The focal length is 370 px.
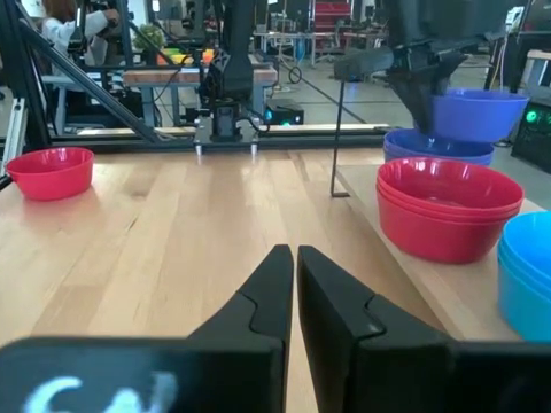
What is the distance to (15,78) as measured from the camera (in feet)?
2.394

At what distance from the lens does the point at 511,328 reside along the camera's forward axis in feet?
0.893

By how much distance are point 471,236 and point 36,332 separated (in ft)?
1.324

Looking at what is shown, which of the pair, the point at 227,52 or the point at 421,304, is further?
the point at 227,52

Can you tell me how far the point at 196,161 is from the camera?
776 millimetres

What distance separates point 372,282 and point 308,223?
0.148m

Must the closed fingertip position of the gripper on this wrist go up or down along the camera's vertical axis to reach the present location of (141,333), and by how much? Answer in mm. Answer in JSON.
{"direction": "down", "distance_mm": 97}

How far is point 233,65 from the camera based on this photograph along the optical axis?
2.140 ft

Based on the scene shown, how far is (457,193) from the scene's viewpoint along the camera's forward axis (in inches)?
15.86

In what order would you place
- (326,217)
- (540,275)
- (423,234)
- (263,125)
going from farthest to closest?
(263,125), (326,217), (423,234), (540,275)

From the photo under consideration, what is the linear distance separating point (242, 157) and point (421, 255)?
1.665 feet

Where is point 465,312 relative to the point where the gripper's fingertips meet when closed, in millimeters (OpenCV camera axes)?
(139, 62, 180)

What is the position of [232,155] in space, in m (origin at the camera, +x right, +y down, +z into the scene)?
(-0.093, -0.110, 0.810)

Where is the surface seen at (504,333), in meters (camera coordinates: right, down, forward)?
(0.164, 0.091, 0.269)

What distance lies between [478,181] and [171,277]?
340 mm

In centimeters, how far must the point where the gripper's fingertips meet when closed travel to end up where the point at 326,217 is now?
43.3

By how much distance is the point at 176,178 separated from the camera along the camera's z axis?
0.694 metres

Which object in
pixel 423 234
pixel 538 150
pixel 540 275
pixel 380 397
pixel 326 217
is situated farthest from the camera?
pixel 538 150

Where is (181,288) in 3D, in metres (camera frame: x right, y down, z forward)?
(-0.101, 0.088, 0.398)

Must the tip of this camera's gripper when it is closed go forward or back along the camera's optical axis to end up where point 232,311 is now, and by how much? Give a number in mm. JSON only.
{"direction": "back", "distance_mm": 43}

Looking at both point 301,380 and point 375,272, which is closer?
point 301,380

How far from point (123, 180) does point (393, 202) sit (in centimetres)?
52.3

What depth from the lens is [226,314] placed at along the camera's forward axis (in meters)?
0.065

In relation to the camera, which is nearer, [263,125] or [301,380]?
[301,380]

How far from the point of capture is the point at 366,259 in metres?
0.439

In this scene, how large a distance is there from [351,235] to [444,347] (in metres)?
0.458

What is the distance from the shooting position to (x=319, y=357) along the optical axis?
8.3 centimetres
